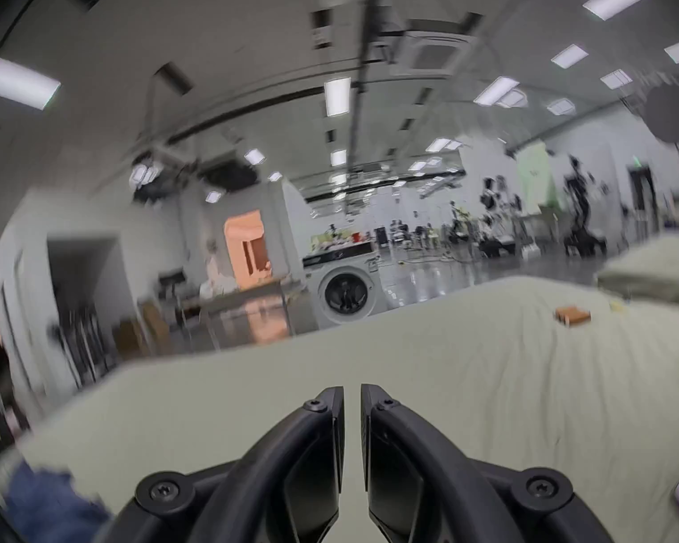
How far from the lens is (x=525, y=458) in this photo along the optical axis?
19.4 cm

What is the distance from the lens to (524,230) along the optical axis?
508.1cm

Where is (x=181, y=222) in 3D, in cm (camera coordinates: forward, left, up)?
(604.0, 433.8, 136.5)

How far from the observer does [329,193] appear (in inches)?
313.08

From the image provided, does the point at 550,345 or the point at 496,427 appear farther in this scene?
the point at 550,345

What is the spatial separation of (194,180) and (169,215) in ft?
3.94

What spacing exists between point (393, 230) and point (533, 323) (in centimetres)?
754.4

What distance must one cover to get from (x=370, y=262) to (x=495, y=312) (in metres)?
1.40

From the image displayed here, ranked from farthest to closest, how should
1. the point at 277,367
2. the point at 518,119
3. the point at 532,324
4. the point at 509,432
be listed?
the point at 518,119 > the point at 277,367 > the point at 532,324 > the point at 509,432

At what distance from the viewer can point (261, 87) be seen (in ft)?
15.44

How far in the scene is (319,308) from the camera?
2.04 m

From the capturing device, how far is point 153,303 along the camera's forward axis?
4.74 meters

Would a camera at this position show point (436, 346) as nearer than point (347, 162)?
Yes

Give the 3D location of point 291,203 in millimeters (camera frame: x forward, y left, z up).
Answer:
(7238, 1423, 1993)

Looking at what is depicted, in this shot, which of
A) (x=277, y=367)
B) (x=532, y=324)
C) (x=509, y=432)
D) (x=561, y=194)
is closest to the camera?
(x=509, y=432)

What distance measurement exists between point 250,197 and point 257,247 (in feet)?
4.82

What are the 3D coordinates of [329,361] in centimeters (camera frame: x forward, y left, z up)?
(65.9, 2.9, -24.5)

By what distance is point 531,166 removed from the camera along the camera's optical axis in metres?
3.95

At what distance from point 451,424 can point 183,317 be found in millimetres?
6237

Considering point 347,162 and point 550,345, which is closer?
point 550,345

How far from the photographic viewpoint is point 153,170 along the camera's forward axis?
5016 mm

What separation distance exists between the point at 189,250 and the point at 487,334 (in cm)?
716.1

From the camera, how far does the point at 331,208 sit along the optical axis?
7.95 meters
